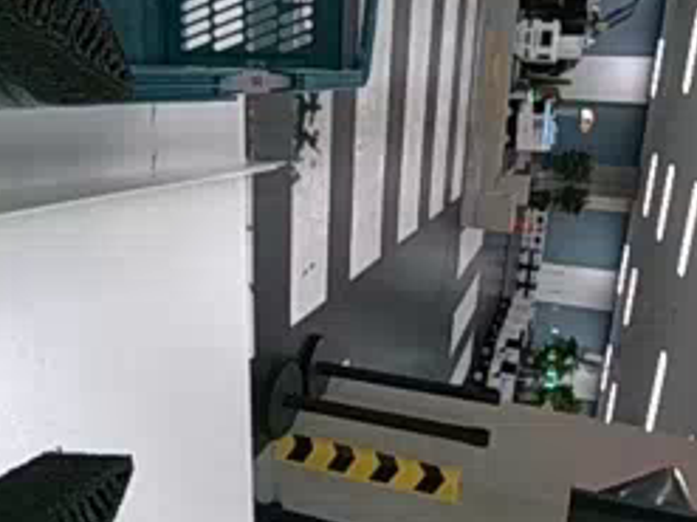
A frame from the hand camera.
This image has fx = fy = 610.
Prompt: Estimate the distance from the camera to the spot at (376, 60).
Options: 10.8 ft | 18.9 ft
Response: 10.8 ft

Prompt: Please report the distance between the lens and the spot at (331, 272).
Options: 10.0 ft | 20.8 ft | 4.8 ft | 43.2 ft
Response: 10.0 ft

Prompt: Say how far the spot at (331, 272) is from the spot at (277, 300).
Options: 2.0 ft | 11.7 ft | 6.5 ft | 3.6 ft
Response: 2.0 ft

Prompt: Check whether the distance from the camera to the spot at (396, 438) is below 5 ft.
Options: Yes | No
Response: No

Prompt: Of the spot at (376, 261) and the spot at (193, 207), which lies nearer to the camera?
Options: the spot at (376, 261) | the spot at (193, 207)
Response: the spot at (193, 207)

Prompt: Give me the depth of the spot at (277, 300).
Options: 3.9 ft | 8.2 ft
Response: 8.2 ft

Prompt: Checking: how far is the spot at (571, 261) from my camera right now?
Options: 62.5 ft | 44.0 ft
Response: 44.0 ft

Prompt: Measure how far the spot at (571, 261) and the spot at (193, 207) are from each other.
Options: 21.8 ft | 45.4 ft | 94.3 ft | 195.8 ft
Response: 45.4 ft

